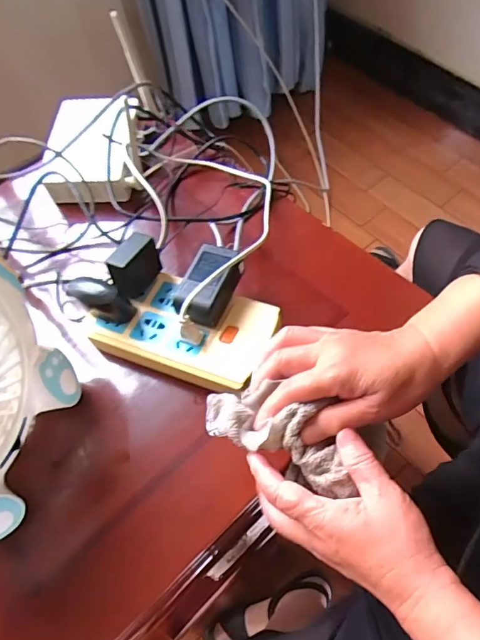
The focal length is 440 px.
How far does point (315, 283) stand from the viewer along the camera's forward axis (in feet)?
1.767

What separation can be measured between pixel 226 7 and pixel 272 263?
2.877ft

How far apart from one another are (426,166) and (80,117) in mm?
1008

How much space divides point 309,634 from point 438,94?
151.3 centimetres

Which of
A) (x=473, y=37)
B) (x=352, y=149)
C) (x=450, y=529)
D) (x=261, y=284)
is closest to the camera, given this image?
(x=450, y=529)

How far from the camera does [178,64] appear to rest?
1251mm

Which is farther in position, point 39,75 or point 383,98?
point 383,98

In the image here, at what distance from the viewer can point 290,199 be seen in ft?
2.030

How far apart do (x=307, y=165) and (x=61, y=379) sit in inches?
43.30

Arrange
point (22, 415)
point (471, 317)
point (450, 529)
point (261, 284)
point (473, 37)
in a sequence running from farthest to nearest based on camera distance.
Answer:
1. point (473, 37)
2. point (261, 284)
3. point (22, 415)
4. point (450, 529)
5. point (471, 317)

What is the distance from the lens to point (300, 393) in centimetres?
30.6

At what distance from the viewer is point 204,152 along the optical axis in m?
0.659

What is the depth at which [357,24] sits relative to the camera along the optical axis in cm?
153.8

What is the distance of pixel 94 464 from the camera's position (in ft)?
1.725

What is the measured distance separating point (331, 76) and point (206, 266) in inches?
51.07

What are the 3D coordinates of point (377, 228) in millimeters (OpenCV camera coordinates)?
(382, -244, 1232)

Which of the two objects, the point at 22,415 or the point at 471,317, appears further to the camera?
the point at 22,415

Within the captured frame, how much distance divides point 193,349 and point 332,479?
216 mm

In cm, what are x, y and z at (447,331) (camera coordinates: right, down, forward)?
(14.7, 0.9, 30.0)

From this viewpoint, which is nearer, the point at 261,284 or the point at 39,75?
the point at 261,284

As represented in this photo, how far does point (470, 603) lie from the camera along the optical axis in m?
0.221

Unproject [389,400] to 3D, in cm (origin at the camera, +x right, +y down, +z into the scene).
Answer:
(10.6, 5.7, 29.6)

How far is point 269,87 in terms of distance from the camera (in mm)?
1322
